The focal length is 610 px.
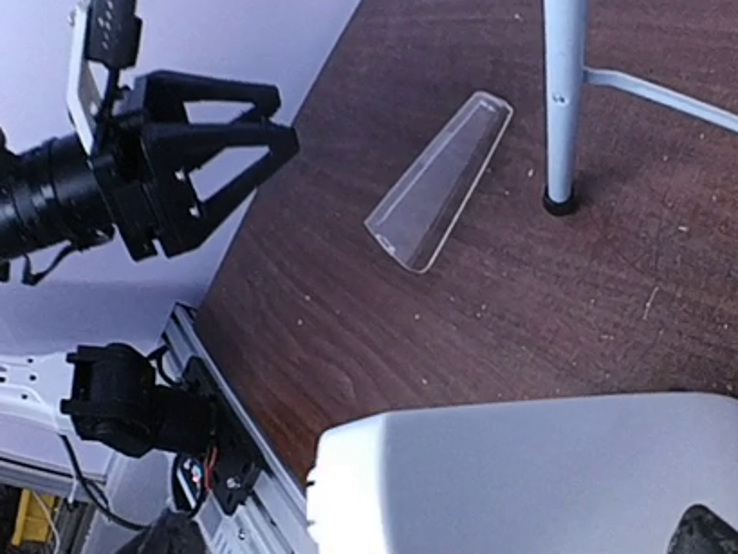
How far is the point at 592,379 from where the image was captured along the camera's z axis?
12.26 inches

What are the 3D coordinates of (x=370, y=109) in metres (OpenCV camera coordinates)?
(0.001, -0.158, 0.565)

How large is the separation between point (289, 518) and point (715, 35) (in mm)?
458

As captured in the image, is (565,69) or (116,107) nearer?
(565,69)

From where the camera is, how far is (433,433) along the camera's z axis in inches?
5.56

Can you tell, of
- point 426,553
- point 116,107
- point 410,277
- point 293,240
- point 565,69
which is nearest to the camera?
point 426,553

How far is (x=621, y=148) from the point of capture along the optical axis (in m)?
0.340

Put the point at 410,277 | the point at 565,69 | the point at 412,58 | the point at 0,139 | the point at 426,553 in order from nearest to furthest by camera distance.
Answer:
1. the point at 426,553
2. the point at 565,69
3. the point at 0,139
4. the point at 410,277
5. the point at 412,58

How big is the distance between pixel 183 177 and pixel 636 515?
24.9 cm

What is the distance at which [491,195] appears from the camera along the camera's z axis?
41.2cm

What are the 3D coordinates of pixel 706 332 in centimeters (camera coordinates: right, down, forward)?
(16.5, 3.0, 26.9)

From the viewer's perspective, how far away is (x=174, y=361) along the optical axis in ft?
2.318

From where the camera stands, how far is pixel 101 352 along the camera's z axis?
50.3 cm

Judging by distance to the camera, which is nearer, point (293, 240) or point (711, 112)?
point (711, 112)

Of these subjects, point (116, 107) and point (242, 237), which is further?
point (242, 237)

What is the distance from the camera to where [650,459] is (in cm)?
17.5

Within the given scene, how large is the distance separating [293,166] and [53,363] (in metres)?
0.319

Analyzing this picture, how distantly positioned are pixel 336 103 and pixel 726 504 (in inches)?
20.99

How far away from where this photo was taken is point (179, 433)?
1.759 ft

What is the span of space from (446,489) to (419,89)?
43.6 centimetres

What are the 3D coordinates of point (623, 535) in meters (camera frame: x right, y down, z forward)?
(0.072, 0.077, 0.158)

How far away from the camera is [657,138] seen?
0.322 m

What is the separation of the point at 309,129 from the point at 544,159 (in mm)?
325
